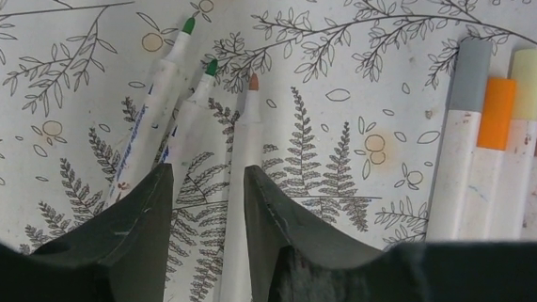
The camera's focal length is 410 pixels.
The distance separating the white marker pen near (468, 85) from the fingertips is 11.8 cm.
